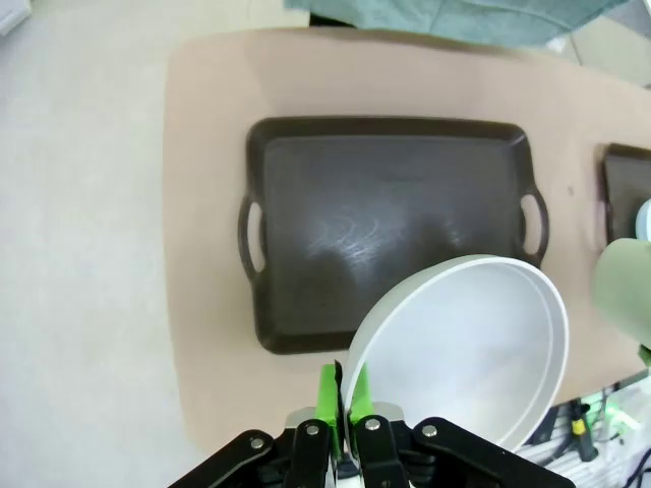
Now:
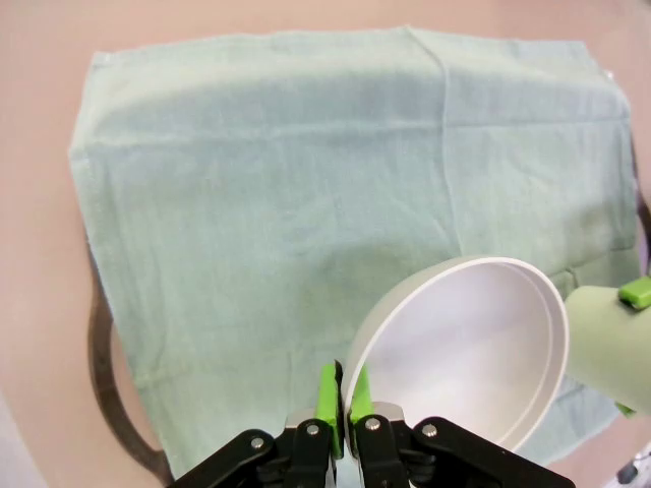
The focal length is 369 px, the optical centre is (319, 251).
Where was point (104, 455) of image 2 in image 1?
[197, 279]
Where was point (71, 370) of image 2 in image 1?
[195, 231]
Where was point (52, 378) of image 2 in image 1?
[183, 234]
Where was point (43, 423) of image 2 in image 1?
[169, 259]
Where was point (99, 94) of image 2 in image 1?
[229, 115]
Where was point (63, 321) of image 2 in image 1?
[198, 207]
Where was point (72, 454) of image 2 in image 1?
[179, 279]
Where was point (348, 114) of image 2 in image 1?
[333, 135]
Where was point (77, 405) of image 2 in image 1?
[193, 249]
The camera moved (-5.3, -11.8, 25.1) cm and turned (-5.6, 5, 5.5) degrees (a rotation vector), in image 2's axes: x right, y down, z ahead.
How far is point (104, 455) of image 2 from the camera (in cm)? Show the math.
In image 1: (197, 279)
Lens distortion: too large to triangulate
Depth ≈ 17.7 cm
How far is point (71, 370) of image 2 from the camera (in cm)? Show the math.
In image 1: (195, 231)
Lens distortion: too large to triangulate
Depth ≈ 16.9 cm
